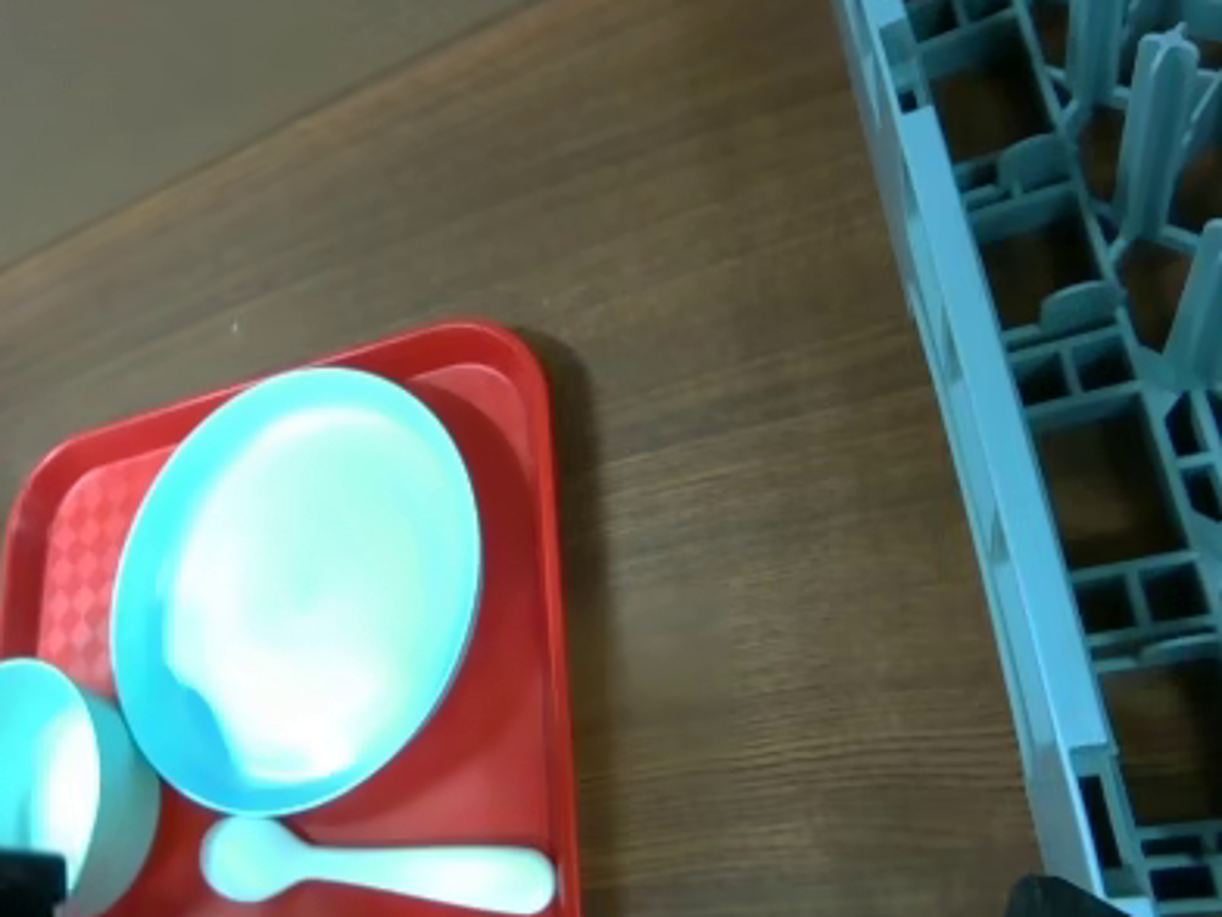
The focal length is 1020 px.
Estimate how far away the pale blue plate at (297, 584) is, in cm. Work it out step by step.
Physical size ≈ 18.3 cm
Edge pixels: (296, 372), (296, 809)
Size in pixels = 809 - 372 = 437 px
Distance = focal length · physical size / size in pixels = 1020 · 18.3 / 437 = 42.7 cm
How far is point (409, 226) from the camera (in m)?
0.460
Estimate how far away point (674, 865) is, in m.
0.333
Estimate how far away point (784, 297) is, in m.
0.368
